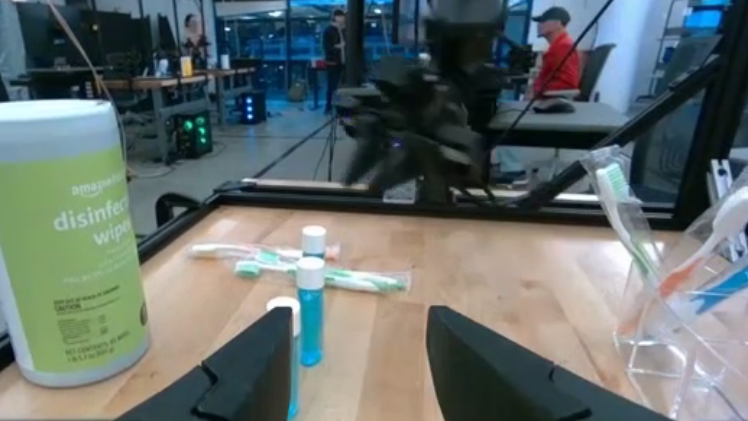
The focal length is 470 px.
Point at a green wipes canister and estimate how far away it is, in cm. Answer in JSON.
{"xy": [39, 146], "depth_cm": 31.1}
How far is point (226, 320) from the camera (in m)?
0.482
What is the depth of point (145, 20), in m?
4.700
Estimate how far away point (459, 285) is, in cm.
54.7
